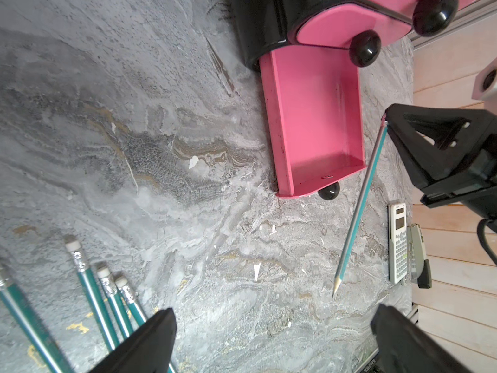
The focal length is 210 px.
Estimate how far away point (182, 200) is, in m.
0.189
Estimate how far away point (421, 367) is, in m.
0.062
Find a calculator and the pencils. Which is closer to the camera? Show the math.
Calculator: pixel (397, 244), depth ~ 48.7 cm
Pencils: pixel (94, 296), depth ~ 14.6 cm
Comparison: 14.6 < 48.7
Answer: pencils
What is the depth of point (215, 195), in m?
0.210
